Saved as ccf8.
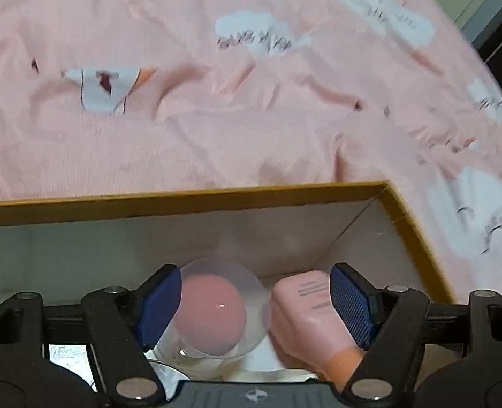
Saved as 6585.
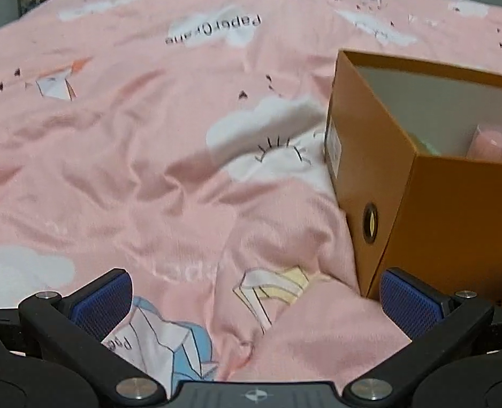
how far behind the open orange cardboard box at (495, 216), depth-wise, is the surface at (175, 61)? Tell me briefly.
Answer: It's 35.3 cm deeper.
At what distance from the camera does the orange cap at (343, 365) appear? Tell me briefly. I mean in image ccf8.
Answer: It's about 21.7 cm away.
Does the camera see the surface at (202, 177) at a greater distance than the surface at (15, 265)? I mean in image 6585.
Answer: Yep.
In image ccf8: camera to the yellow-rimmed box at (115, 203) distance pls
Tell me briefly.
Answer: That's 15.4 cm.
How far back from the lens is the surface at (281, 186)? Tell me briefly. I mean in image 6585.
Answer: Close to 35.1 cm.
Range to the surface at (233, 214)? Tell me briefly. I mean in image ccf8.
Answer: It's roughly 19.2 cm from the lens.
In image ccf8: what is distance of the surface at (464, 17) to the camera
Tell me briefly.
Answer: The camera is 167.0 cm from the surface at (464, 17).
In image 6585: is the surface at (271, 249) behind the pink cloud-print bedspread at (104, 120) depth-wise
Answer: Nope.
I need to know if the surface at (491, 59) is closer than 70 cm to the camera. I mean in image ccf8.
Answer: Nope.
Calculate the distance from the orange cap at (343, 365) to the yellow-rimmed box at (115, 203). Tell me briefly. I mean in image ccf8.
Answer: My estimate is 15.7 cm.
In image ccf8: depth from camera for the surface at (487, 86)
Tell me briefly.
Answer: 71.6 cm from the camera.
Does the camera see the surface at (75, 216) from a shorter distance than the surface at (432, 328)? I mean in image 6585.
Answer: Nope.
